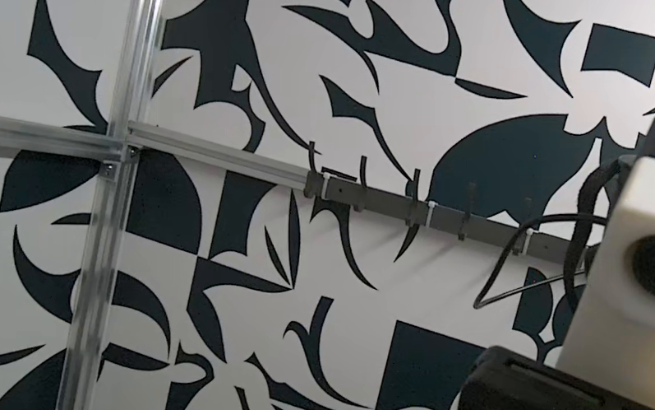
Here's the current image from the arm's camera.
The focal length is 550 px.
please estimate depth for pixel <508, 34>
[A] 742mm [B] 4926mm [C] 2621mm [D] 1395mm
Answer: [A] 742mm
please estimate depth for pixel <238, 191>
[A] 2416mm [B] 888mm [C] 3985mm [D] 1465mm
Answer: [B] 888mm
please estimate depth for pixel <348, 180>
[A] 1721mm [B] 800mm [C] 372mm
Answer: [B] 800mm
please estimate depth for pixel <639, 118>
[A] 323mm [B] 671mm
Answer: [B] 671mm
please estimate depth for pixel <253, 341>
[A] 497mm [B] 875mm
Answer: [B] 875mm
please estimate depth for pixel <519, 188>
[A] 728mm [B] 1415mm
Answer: [A] 728mm
